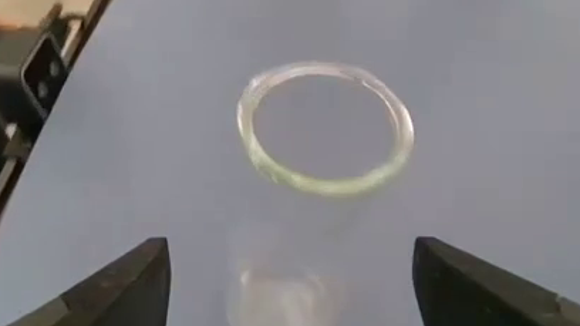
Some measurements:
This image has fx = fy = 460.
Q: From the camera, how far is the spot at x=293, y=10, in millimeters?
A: 379 millimetres.
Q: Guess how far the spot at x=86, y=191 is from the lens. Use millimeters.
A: 267 millimetres.
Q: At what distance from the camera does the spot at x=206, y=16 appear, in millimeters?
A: 368 millimetres.
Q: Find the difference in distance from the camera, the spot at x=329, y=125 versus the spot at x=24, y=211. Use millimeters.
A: 58 millimetres.
